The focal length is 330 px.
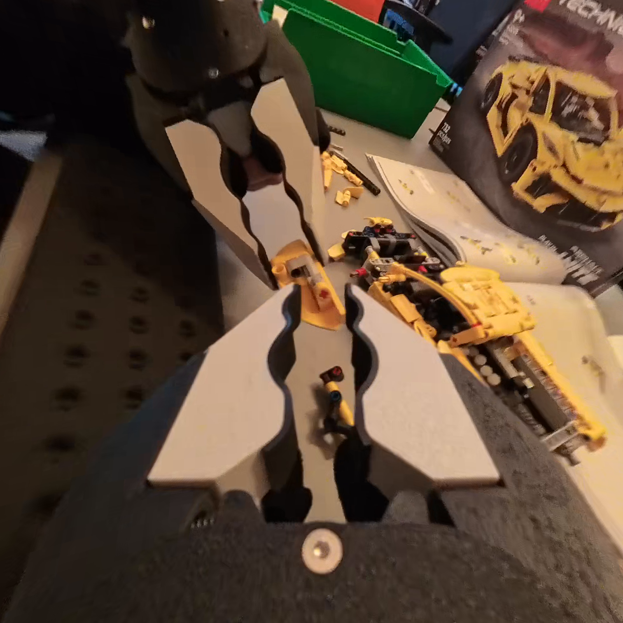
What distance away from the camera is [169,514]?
0.058 metres

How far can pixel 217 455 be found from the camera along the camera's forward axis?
0.067 m

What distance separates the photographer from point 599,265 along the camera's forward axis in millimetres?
416

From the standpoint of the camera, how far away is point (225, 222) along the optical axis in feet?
0.598

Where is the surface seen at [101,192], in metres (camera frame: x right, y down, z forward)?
(-0.139, -0.079, 0.231)

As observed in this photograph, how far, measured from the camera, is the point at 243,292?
9.90 inches

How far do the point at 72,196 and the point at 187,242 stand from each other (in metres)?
0.071

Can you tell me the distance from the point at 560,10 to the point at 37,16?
58.7 centimetres

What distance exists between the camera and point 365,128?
0.569 metres

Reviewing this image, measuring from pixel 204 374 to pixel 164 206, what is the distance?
0.200 metres

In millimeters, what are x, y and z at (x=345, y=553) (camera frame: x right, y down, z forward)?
(5, 36, 48)

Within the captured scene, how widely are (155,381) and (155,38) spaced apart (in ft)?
0.586

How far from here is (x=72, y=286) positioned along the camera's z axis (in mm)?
179

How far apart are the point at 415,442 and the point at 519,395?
0.208 meters

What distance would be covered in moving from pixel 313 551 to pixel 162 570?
0.072 feet

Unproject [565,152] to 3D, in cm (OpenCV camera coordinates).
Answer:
(34.6, -21.5, 44.0)

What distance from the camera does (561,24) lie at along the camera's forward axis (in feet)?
1.434

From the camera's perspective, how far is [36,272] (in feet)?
0.581
